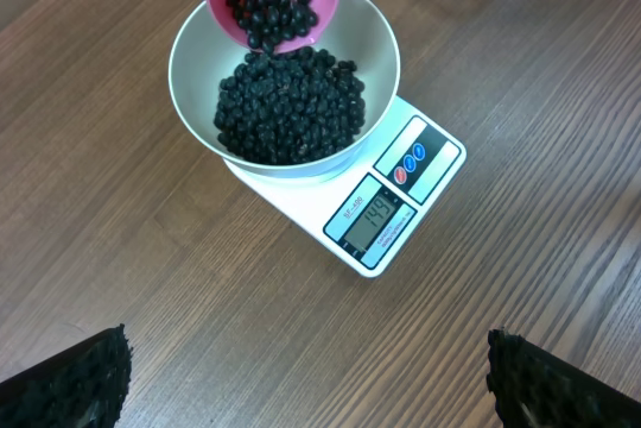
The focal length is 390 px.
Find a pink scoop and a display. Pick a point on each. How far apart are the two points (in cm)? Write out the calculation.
Pink scoop: pixel (224, 19), depth ≈ 31.1 cm
Display: pixel (367, 226), depth ≈ 33.1 cm
Gap in the image plane ≈ 20.5 cm
Depth gap = 33.1 - 31.1 = 2.0 cm
Total distance = √(gap in the image plane² + depth gap²) = √(20.5² + 2.0²) = 20.6 cm
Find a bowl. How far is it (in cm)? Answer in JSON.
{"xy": [359, 41], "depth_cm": 32.1}
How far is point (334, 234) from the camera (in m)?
0.328
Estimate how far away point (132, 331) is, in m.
0.329
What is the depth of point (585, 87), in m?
0.386
